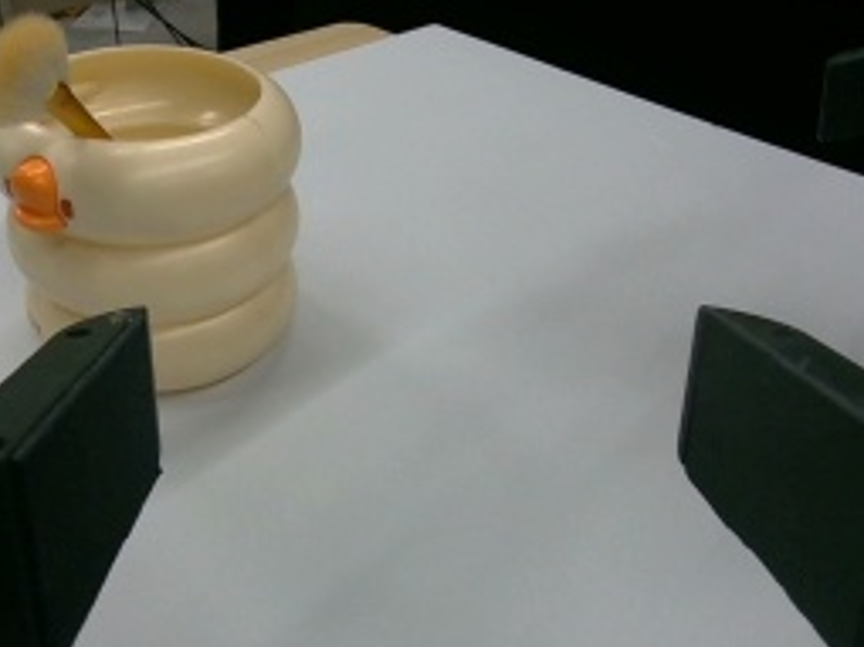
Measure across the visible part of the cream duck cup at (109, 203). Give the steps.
Physical size ≈ 9.2 cm
Edge pixels: (7, 199), (294, 211)
Size in pixels = √((294 - 7)² + (211 - 199)²) = 287 px
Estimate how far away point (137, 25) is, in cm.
215.6
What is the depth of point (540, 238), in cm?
36.8
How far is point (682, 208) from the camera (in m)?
0.40
